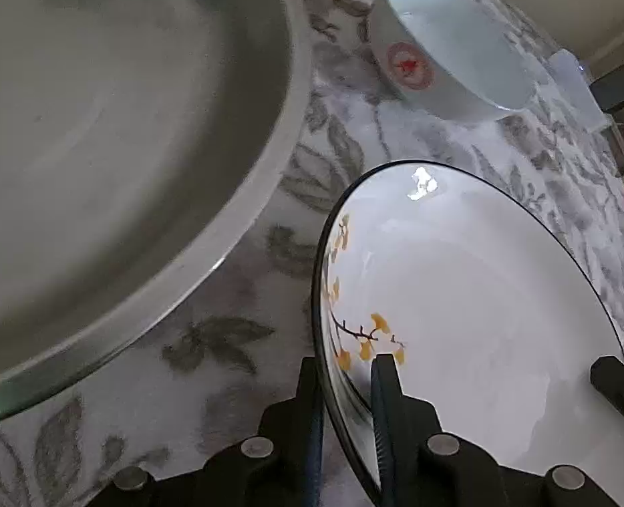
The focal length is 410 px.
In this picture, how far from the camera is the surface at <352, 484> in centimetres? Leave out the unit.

14.0

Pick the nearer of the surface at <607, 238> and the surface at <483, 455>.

surface at <483, 455>

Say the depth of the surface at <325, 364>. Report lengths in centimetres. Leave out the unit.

10.5

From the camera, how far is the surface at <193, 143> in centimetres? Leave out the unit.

12.7

